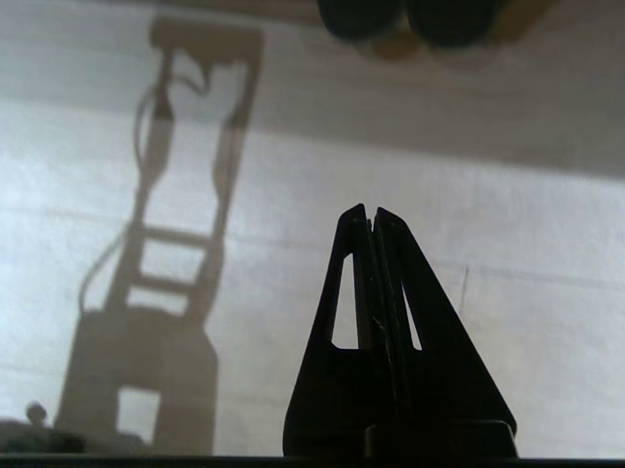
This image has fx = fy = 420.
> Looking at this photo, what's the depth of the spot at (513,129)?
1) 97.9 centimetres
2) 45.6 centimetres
2) 45.6 centimetres
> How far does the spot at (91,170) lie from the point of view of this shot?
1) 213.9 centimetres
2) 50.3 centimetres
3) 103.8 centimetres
2) 50.3 centimetres
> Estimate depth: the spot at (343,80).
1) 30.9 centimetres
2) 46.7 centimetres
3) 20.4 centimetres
2) 46.7 centimetres
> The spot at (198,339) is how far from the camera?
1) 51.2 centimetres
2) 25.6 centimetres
1) 51.2 centimetres
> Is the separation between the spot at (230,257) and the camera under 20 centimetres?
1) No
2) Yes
1) No
